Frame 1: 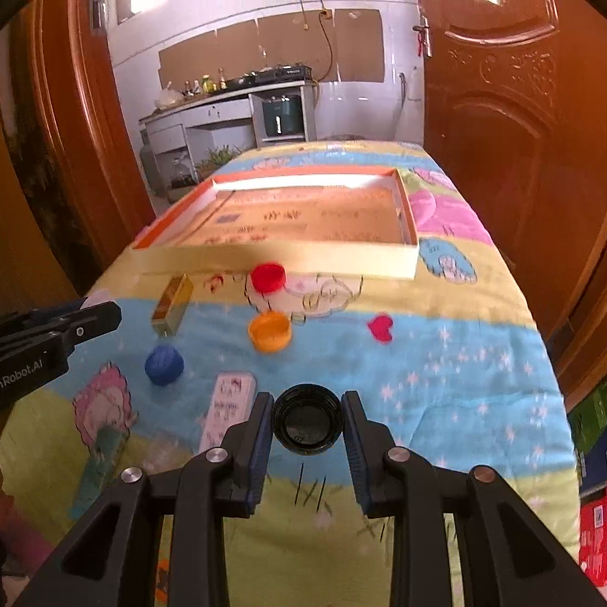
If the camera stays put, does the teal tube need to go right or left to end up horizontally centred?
Right
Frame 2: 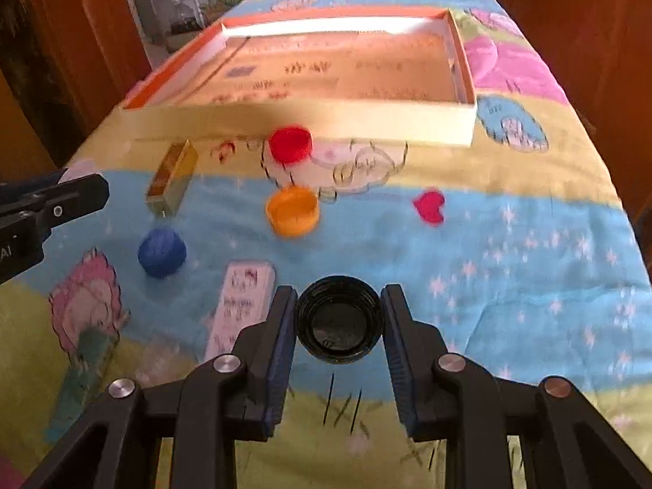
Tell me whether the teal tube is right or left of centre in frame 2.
Left
